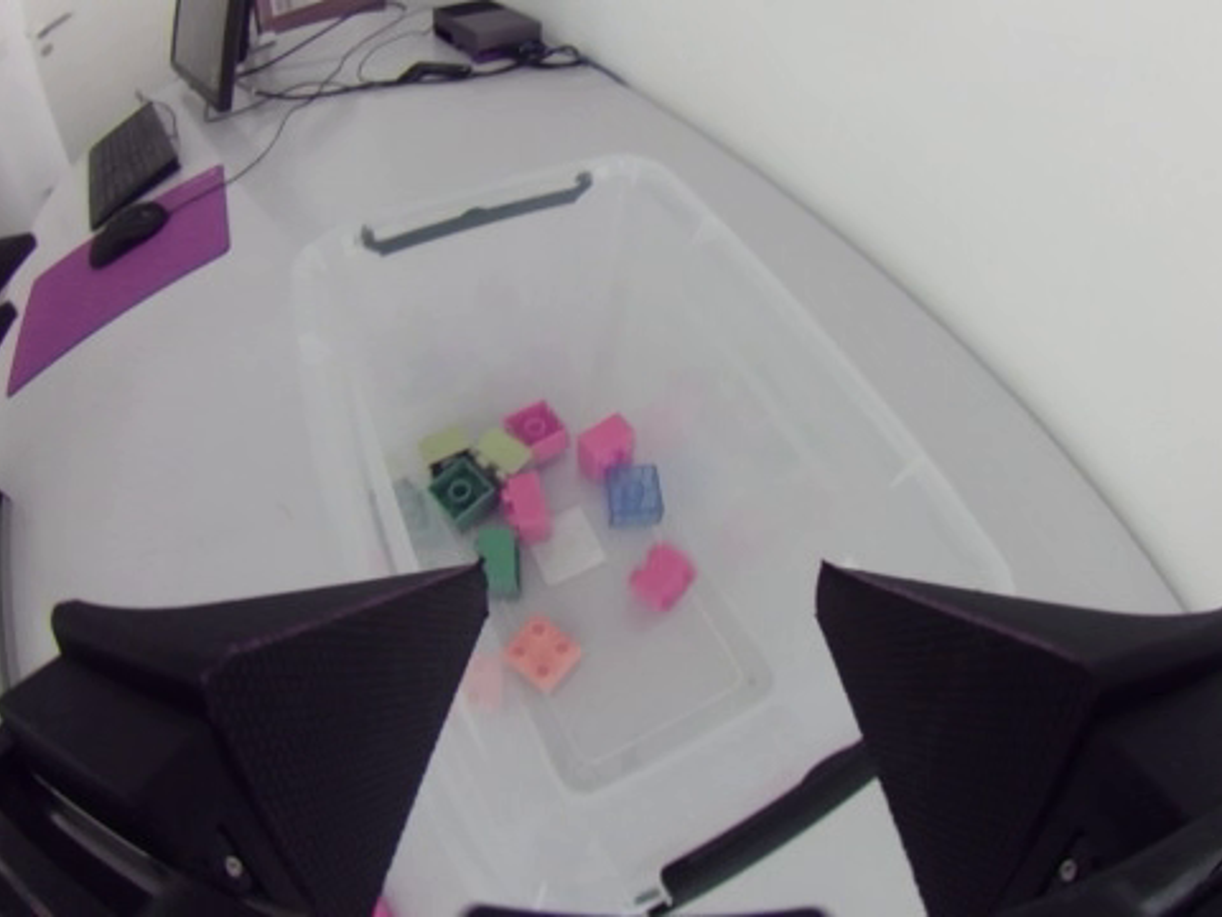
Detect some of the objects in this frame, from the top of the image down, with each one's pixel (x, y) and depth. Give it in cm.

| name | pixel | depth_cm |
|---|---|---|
| pink toy block | [535, 424] | 36.3 |
| pink toy block | [609, 444] | 35.0 |
| pink toy block | [523, 497] | 32.2 |
| blue toy block | [635, 497] | 34.2 |
| pink toy block | [665, 574] | 31.4 |
| pink toy block | [540, 653] | 28.3 |
| pink toy block | [482, 678] | 29.0 |
| clear plastic bin | [703, 686] | 30.3 |

